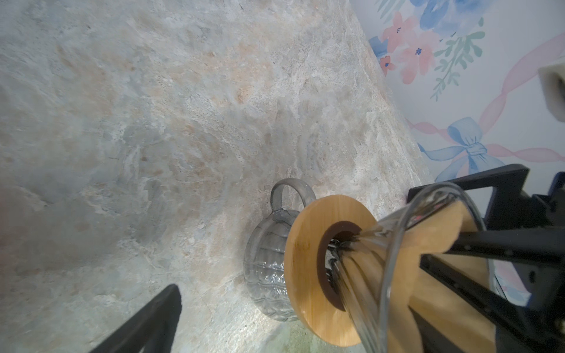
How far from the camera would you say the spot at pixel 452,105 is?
0.441 metres
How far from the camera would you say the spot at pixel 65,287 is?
0.155 metres
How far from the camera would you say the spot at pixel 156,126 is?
0.211 metres
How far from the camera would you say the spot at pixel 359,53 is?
0.432 metres
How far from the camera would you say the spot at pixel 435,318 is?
0.118 metres
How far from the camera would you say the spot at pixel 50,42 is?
0.184 metres
